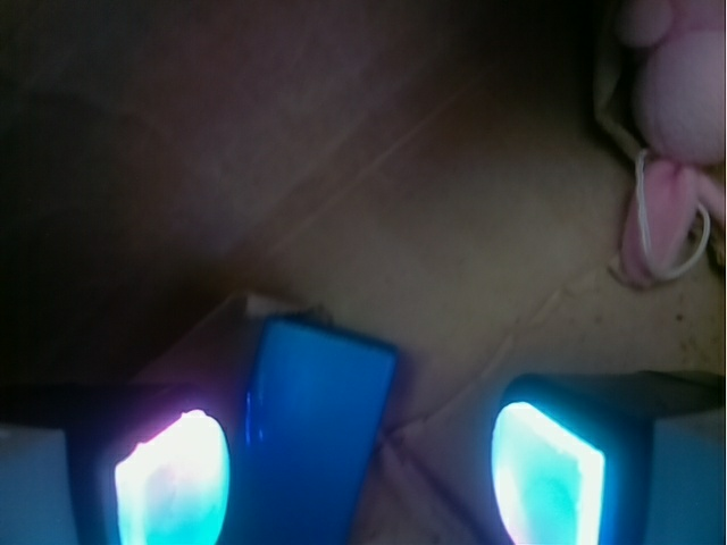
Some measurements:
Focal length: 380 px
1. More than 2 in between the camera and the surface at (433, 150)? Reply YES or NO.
YES
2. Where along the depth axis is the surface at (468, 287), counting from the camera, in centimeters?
9.4 cm
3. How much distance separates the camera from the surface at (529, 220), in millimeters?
93 mm
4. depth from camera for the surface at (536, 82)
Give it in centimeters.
9.5 cm
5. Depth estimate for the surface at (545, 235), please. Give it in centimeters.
9.3 cm
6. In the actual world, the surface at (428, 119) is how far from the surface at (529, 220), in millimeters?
37 mm
